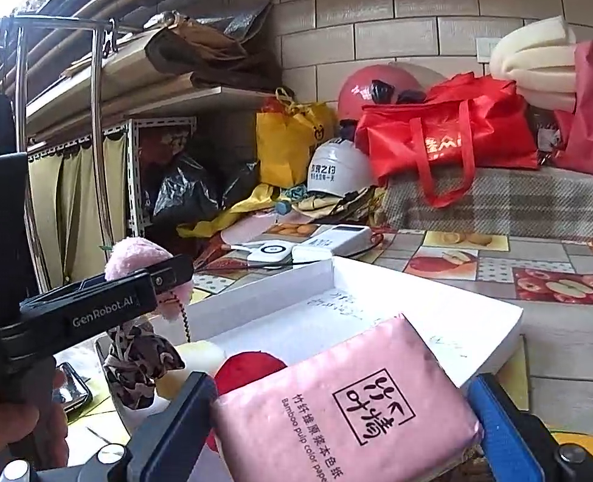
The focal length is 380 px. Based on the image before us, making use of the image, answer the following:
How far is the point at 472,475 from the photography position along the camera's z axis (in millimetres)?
163

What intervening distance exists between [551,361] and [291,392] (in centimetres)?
28.8

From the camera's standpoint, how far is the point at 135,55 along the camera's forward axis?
77.5 centimetres

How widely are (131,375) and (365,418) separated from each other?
0.21 meters

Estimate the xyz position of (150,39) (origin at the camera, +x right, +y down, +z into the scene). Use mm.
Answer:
(-360, -486, 759)

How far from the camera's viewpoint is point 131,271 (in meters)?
0.23

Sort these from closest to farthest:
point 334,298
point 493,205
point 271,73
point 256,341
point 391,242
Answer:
1. point 256,341
2. point 334,298
3. point 391,242
4. point 493,205
5. point 271,73

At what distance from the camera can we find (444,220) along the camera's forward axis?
2.606 ft

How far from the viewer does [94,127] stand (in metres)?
0.86

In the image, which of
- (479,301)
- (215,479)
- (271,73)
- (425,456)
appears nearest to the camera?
(425,456)

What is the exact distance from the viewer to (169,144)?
122.6 cm

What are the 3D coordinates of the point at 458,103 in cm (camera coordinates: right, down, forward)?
(34.5, -31.2, 73.1)

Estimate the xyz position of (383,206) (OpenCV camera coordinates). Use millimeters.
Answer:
(203, -83, 867)

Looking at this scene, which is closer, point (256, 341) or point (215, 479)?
point (215, 479)

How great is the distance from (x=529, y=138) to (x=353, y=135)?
0.46 metres

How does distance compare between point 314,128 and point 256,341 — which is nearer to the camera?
point 256,341

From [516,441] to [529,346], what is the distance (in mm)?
288

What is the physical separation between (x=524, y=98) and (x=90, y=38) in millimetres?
1692

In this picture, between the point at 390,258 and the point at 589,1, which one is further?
the point at 589,1

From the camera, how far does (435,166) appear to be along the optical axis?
2.501ft

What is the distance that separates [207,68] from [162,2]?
0.98 meters

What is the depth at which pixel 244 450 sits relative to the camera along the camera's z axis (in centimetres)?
9.0

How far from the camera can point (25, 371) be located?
129 millimetres
